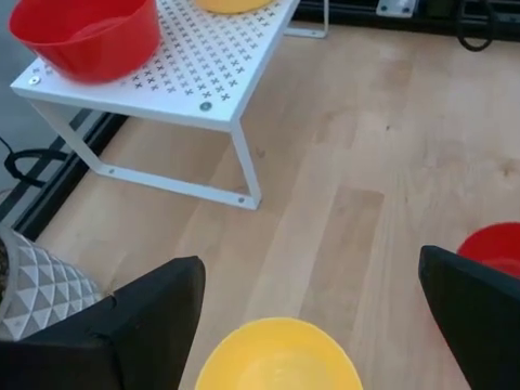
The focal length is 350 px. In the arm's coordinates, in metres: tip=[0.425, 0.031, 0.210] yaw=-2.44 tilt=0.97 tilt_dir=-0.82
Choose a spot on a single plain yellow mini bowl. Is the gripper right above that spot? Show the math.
Single plain yellow mini bowl: at (273, 354)
Spot straight below the gripper: (310, 371)
Gap right in the picture ≈ -0.029 m
Gap up in the picture ≈ 0.012 m
Picture right, in the arm's axes = (cos(yaw), sin(yaw)) = (cos(-2.44), sin(-2.44)) = (-0.764, -0.645)
Picture up, in the arm's axes = (-sin(yaw), cos(yaw)) = (0.645, -0.764)
Move = gap right * picture right + gap up * picture up = -0.029 * (-0.764, -0.645) + 0.012 * (0.645, -0.764) = (0.030, 0.010) m
New position = tip + move = (0.425, 0.031) + (0.030, 0.010) = (0.455, 0.041) m
Distance to move = sqrt(0.030^2 + 0.010^2) = 0.032 m
Lined up (within 0.02 m)? 0.032 >= 0.02, so no
